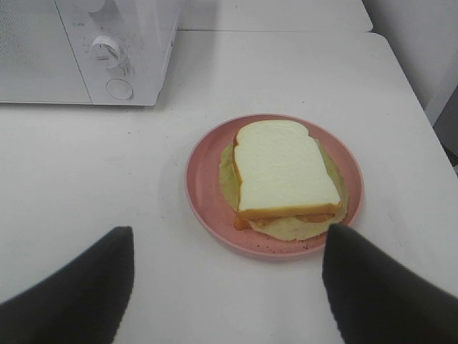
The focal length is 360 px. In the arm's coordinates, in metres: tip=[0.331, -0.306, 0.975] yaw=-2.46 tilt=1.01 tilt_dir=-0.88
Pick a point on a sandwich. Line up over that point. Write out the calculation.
Sandwich: at (283, 168)
Spot straight below the gripper: below the picture
Gap right in the picture ~ 0.067 m
Gap up in the picture ~ 0.184 m
Picture right, in the arm's axes = (cos(yaw), sin(yaw)) = (cos(-2.46), sin(-2.46)) = (-0.777, -0.630)
Picture up, in the arm's axes = (-sin(yaw), cos(yaw)) = (0.630, -0.777)
Move = gap right * picture right + gap up * picture up = 0.067 * (-0.777, -0.630) + 0.184 * (0.630, -0.777) = (0.064, -0.185) m
Goal = tip + move = (0.331, -0.306) + (0.064, -0.185) = (0.395, -0.491) m
Length of the move = sqrt(0.064**2 + (-0.185)**2) = 0.196 m
Lined up before the move (within 0.02 m)? 0.196 >= 0.02, so no
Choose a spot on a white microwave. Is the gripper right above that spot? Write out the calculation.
White microwave: at (86, 51)
Spot straight below the gripper: below the picture
Gap right in the picture ~ -0.177 m
Gap up in the picture ~ 0.339 m
Picture right, in the arm's axes = (cos(yaw), sin(yaw)) = (cos(-2.46), sin(-2.46)) = (-0.777, -0.630)
Picture up, in the arm's axes = (-sin(yaw), cos(yaw)) = (0.630, -0.777)
Move = gap right * picture right + gap up * picture up = -0.177 * (-0.777, -0.630) + 0.339 * (0.630, -0.777) = (0.351, -0.152) m
Goal = tip + move = (0.331, -0.306) + (0.351, -0.152) = (0.682, -0.458) m
Length of the move = sqrt(0.351**2 + (-0.152)**2) = 0.382 m
Lined up (within 0.02 m)? 0.382 >= 0.02, so no
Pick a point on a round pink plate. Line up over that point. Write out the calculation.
Round pink plate: at (204, 186)
Spot straight below the gripper: below the picture
Gap right in the picture ~ -0.025 m
Gap up in the picture ~ 0.189 m
Picture right, in the arm's axes = (cos(yaw), sin(yaw)) = (cos(-2.46), sin(-2.46)) = (-0.777, -0.630)
Picture up, in the arm's axes = (-sin(yaw), cos(yaw)) = (0.630, -0.777)
Move = gap right * picture right + gap up * picture up = -0.025 * (-0.777, -0.630) + 0.189 * (0.630, -0.777) = (0.138, -0.131) m
Goal = tip + move = (0.331, -0.306) + (0.138, -0.131) = (0.469, -0.437) m
Length of the move = sqrt(0.138**2 + (-0.131)**2) = 0.190 m
Lined up before the move (within 0.02 m)? 0.190 >= 0.02, so no
